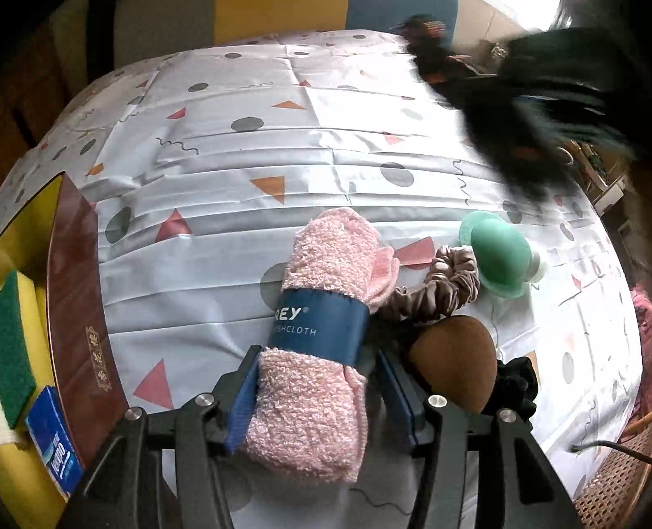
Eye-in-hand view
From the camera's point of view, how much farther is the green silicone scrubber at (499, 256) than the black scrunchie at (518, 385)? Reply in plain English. Approximately 55mm.
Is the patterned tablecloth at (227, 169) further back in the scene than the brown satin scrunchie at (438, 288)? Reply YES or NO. YES
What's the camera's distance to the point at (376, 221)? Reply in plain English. Close to 170mm.
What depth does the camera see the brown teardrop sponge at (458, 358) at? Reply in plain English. That's 91mm.
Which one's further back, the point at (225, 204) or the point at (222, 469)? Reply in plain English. The point at (225, 204) is more distant.
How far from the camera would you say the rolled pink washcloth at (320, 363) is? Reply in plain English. About 88mm.
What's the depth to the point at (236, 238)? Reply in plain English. Estimated at 146mm.
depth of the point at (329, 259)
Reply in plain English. Depth: 110mm.
